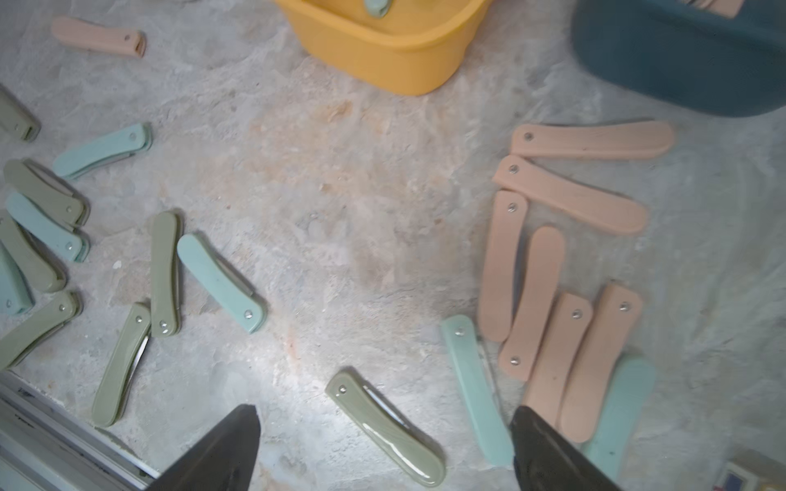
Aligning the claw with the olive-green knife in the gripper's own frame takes 1 millimeter to the right and 108 millimeters down.
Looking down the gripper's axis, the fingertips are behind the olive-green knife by 67 millimeters.
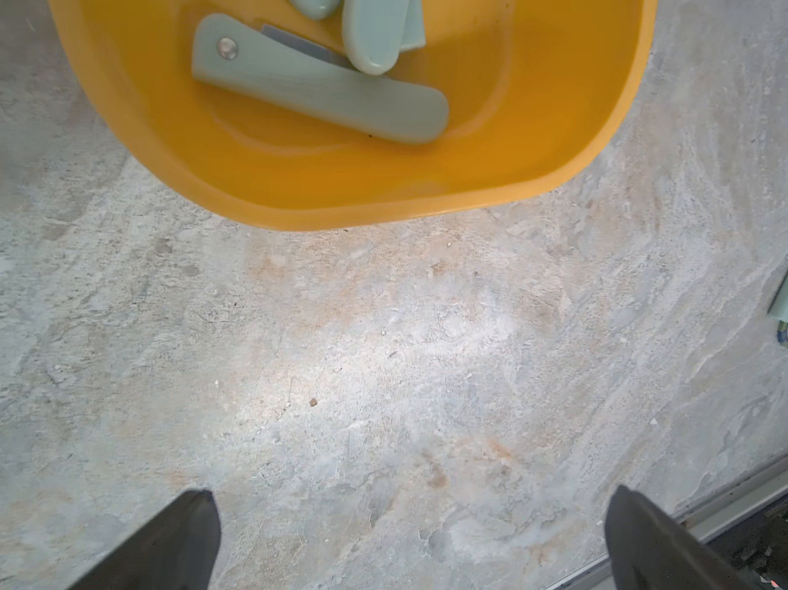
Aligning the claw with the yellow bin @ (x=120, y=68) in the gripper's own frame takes 69 millimeters to the left and 82 millimeters up.
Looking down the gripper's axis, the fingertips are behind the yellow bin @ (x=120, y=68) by 45 millimeters.
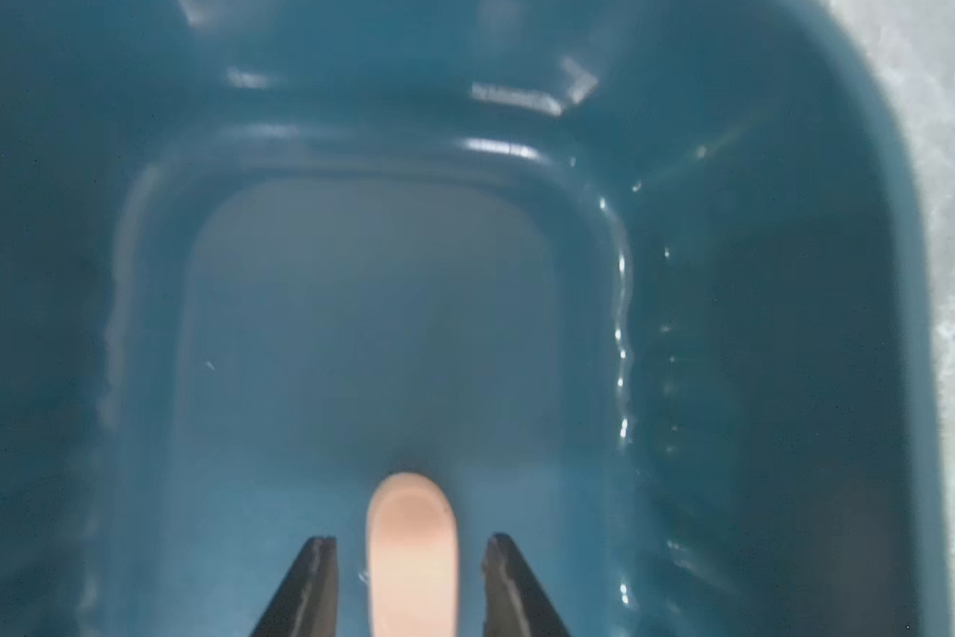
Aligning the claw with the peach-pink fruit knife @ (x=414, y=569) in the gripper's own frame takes 1 millimeter to the right and 21 millimeters down.
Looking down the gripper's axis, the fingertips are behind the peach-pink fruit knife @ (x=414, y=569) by 11 millimeters.
